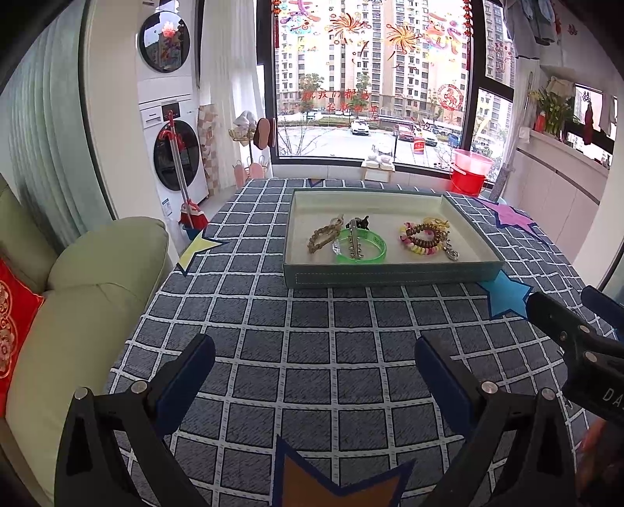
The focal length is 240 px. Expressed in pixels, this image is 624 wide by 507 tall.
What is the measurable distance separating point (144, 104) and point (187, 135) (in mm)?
487

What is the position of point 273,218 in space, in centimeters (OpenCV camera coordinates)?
(-6.8, -8.1, 39.3)

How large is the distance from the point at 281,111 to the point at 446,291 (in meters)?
2.096

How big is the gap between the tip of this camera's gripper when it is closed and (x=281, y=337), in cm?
9.8

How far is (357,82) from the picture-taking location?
5.032 feet

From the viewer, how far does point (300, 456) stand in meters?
0.133

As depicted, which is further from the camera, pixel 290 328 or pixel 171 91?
pixel 171 91

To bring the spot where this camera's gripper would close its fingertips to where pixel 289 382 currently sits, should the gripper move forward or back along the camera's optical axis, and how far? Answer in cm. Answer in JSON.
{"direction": "forward", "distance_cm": 5.2}

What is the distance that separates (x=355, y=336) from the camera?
217mm

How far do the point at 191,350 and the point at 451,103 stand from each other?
7.719ft

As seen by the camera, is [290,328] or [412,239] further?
[412,239]

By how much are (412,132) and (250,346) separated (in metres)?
2.174

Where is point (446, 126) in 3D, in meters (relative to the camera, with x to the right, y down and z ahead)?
(1.163, -1.236, 1.625)

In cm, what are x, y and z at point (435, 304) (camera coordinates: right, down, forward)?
(13.5, 4.3, 24.4)

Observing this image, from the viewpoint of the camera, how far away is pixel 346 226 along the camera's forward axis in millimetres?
341

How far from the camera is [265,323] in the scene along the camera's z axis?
230mm

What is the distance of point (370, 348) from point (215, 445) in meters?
0.159

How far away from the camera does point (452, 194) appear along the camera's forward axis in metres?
0.495

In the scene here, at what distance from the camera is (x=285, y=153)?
203.3 centimetres

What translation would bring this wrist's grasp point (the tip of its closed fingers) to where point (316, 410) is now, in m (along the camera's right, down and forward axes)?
(0.002, 0.077, 0.033)

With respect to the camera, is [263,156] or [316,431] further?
[263,156]

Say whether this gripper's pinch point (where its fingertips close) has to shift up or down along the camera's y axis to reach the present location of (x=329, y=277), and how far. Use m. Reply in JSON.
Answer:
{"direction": "up", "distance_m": 0.023}

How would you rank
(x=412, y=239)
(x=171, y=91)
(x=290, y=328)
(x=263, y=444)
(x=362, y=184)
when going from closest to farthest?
1. (x=263, y=444)
2. (x=290, y=328)
3. (x=412, y=239)
4. (x=362, y=184)
5. (x=171, y=91)

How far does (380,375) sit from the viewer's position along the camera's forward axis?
0.185 meters

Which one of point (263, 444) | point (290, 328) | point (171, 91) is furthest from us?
point (171, 91)

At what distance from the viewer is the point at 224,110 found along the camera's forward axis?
1.533m

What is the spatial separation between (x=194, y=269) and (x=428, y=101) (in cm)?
218.4
